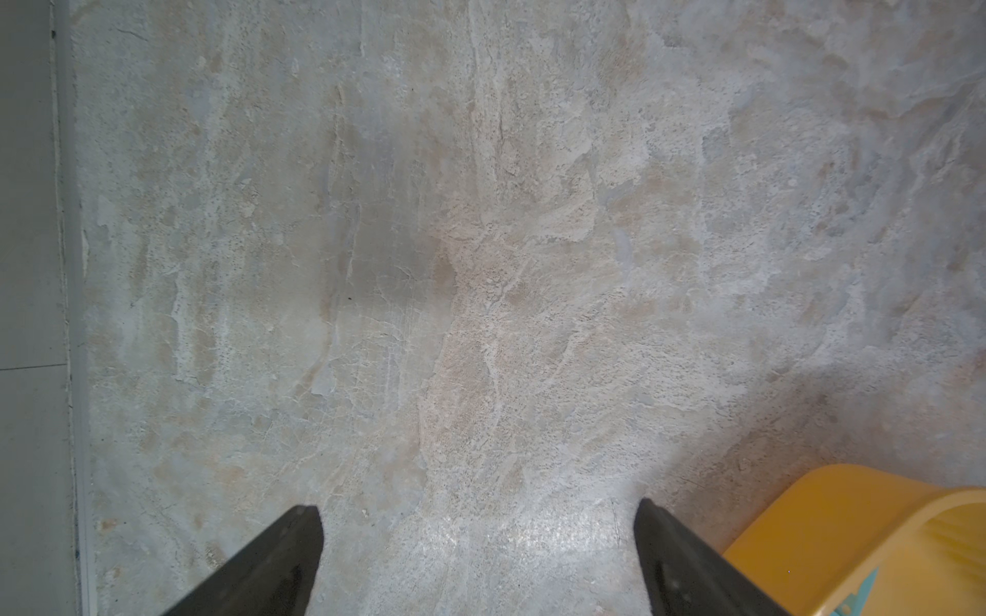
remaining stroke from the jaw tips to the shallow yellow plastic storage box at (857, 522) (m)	0.039
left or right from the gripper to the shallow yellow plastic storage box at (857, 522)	right
